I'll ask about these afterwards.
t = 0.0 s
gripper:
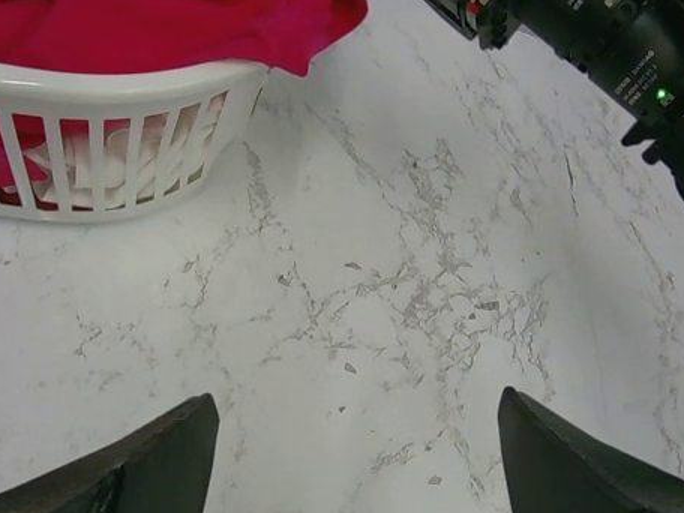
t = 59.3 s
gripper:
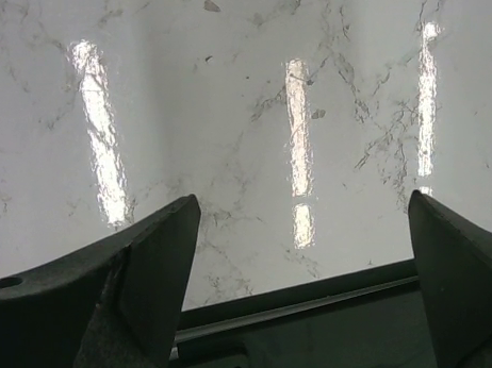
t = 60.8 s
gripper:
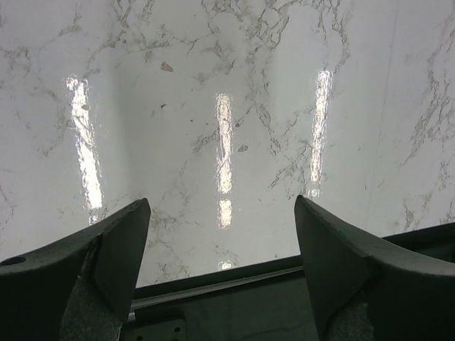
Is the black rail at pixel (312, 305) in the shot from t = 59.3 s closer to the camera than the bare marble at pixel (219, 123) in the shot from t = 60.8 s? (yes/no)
No.

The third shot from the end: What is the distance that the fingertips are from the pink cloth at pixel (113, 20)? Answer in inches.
12.1 inches.

